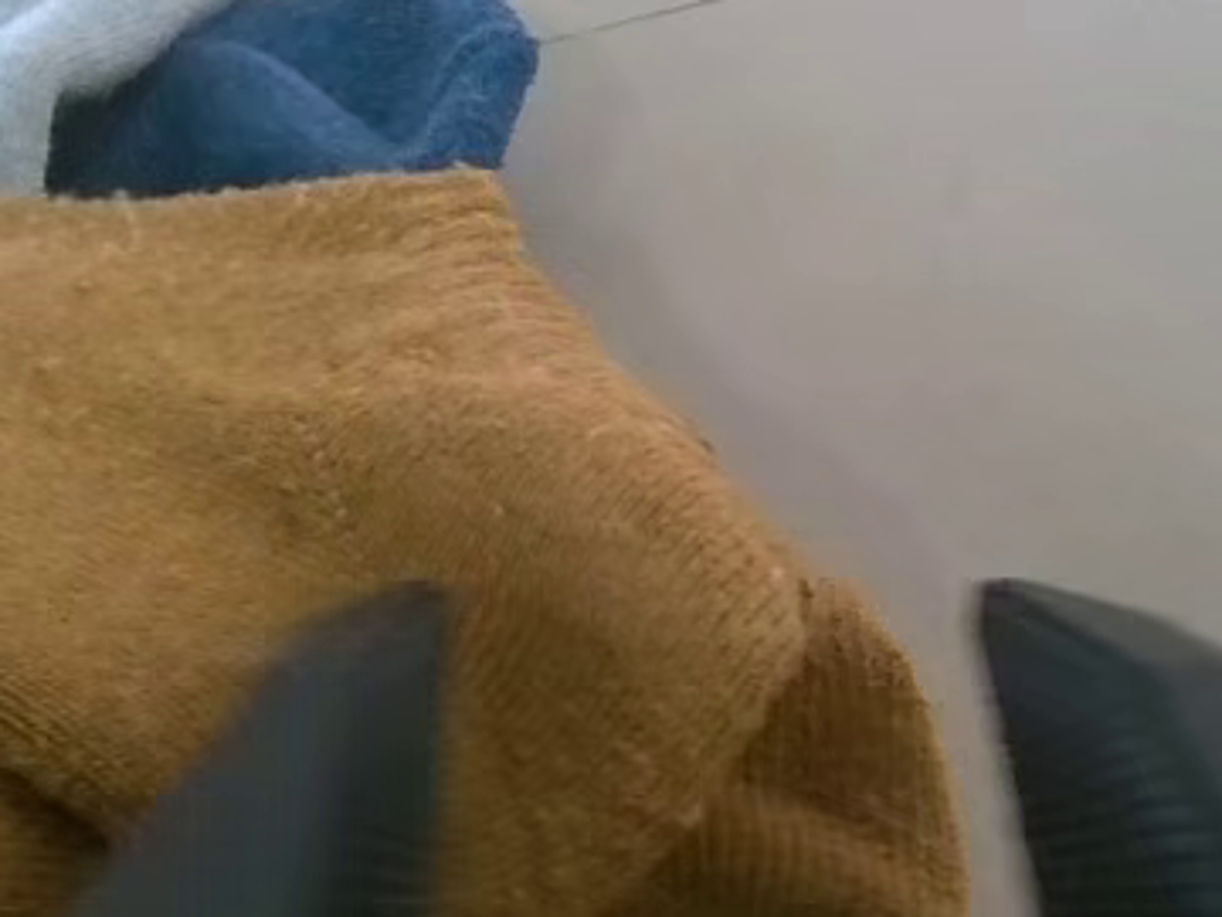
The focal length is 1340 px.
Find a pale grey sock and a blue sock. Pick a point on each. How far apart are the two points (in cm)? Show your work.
Pale grey sock: pixel (18, 32), depth ≈ 18.9 cm
Blue sock: pixel (324, 79), depth ≈ 20.3 cm
Offset in the image plane ≈ 4.1 cm
Depth offset = 20.3 - 18.9 = 1.4 cm
Straight-line distance = sqrt(offset in the image plane^2 + depth offset^2) = sqrt(4.1^2 + 1.4^2) = 4.3 cm
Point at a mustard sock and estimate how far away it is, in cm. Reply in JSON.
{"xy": [188, 490], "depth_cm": 11.2}
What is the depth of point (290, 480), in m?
0.11
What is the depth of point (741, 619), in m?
0.10
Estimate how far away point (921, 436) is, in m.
0.15
